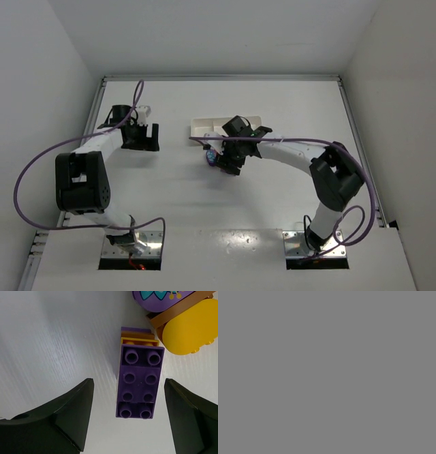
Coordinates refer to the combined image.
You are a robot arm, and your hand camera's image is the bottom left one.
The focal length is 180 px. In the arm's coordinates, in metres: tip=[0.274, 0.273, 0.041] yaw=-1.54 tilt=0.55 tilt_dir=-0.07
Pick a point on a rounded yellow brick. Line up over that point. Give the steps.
Rounded yellow brick: at (195, 327)
Spot straight below the gripper: (128, 382)
Offset right in the image ≈ 0.061 m
Offset up in the image ≈ 0.041 m
Image right, in the arm's axes = (cos(yaw), sin(yaw)) = (cos(-1.54), sin(-1.54)) = (0.031, -1.000)
Image up, in the arm's axes = (-sin(yaw), cos(yaw)) = (1.000, 0.031)
Move = offset right · image right + offset up · image up = 0.061 · (0.031, -1.000) + 0.041 · (1.000, 0.031) = (0.043, -0.060) m
Goal = tip + move = (0.274, 0.273) + (0.043, -0.060) = (0.317, 0.213) m
Distance to move = √(0.043² + (-0.060)²) = 0.074 m
Lined up before the move (within 0.02 m)? 0.074 ≥ 0.02, so no
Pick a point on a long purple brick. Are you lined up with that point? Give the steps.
Long purple brick: at (140, 368)
Spot straight below the gripper: (128, 382)
Offset right in the image ≈ 0.008 m
Offset up in the image ≈ 0.018 m
Image right, in the arm's axes = (cos(yaw), sin(yaw)) = (cos(-1.54), sin(-1.54)) = (0.031, -1.000)
Image up, in the arm's axes = (-sin(yaw), cos(yaw)) = (1.000, 0.031)
Move = offset right · image right + offset up · image up = 0.008 · (0.031, -1.000) + 0.018 · (1.000, 0.031) = (0.018, -0.007) m
Goal = tip + move = (0.274, 0.273) + (0.018, -0.007) = (0.292, 0.266) m
Distance to move = √(0.018² + (-0.007)²) = 0.019 m
Lined up (within 0.02 m)? 0.019 < 0.02, so yes
